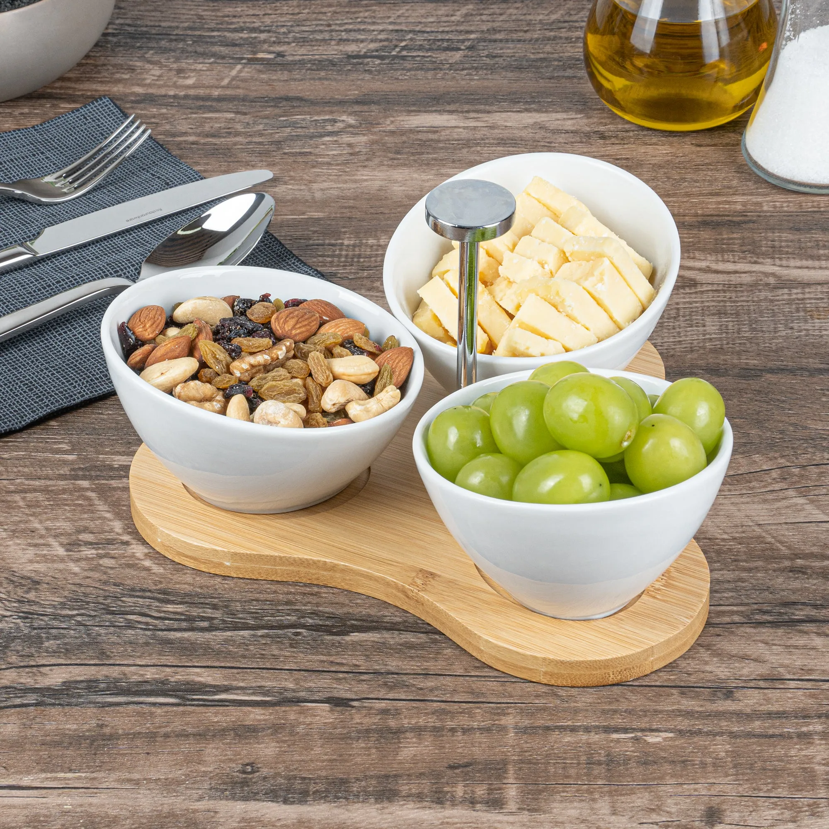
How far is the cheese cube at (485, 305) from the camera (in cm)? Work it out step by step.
Edges: (450, 269), (503, 335)
Actual span ≈ 3.3 cm
Span in the image = √((503 - 450)² + (335 - 269)²) = 85 px
Focal length ≈ 2870 px
Distance = focal length · actual span / span in the image = 2870 · 3.3 / 85 = 111.4 cm
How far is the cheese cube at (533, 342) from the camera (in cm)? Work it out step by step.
Edges: (496, 348), (566, 351)
Actual span ≈ 2.7 cm
Span in the image = √((566 - 496)² + (351 - 348)²) = 70 px
Distance = focal length · actual span / span in the image = 2870 · 2.7 / 70 = 110.7 cm
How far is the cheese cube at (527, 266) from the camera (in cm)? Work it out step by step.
Edges: (503, 259), (549, 276)
Actual span ≈ 1.9 cm
Span in the image = √((549 - 503)² + (276 - 259)²) = 49 px
Distance = focal length · actual span / span in the image = 2870 · 1.9 / 49 = 111.3 cm
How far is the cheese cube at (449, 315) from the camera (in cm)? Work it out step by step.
Edges: (427, 282), (483, 352)
Actual span ≈ 3.5 cm
Span in the image = √((483 - 427)² + (352 - 282)²) = 90 px
Distance = focal length · actual span / span in the image = 2870 · 3.5 / 90 = 111.6 cm
